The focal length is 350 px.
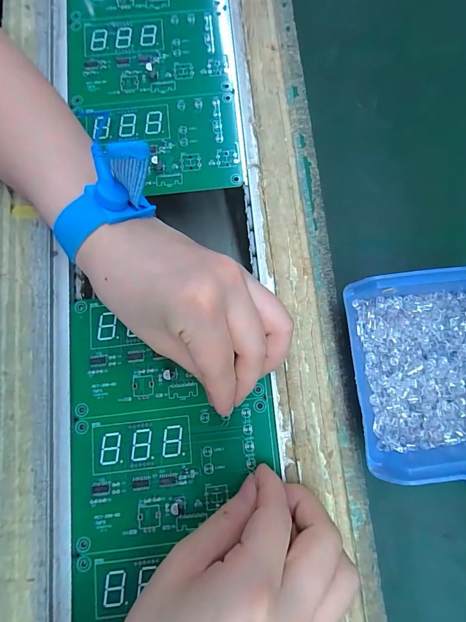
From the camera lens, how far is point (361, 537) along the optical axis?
19.5 centimetres

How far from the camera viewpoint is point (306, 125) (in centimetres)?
23.9

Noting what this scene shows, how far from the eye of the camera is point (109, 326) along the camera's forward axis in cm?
24.3

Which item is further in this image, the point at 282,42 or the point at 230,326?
the point at 282,42

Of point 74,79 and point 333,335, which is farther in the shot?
point 74,79

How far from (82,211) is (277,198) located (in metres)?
0.121

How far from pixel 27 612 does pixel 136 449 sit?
0.321 ft

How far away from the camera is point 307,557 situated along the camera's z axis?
16.0 centimetres

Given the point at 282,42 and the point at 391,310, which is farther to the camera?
the point at 282,42

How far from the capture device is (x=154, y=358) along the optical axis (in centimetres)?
23.6

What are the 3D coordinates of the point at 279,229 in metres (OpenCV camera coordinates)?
(0.034, -0.056, 0.231)

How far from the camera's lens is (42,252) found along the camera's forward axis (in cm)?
24.5

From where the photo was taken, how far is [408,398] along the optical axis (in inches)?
7.59

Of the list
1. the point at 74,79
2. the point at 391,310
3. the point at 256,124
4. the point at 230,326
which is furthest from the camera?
the point at 74,79

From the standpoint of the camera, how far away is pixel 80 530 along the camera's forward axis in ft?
0.732

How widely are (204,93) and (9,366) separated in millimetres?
236

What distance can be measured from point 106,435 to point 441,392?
0.207 metres

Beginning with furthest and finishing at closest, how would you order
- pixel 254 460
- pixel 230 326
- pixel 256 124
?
pixel 256 124 > pixel 254 460 > pixel 230 326

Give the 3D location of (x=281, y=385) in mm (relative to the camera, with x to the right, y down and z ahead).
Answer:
(33, 46, 219)

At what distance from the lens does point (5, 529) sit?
8.52 inches

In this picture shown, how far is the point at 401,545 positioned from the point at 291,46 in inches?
13.43

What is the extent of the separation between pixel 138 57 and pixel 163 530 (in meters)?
0.339

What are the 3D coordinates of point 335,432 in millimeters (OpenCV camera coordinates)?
(64, 73, 207)
